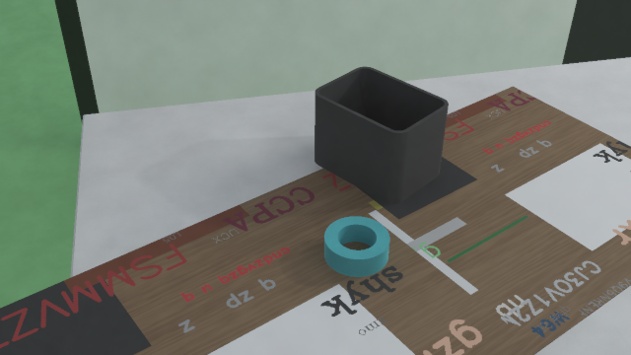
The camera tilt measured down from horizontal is 36 degrees.
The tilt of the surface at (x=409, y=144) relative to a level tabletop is 90 degrees.
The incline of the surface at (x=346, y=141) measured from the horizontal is 90 degrees.
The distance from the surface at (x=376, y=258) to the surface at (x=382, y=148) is 11 cm.
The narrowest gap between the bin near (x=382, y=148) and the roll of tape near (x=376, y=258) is 5 cm.
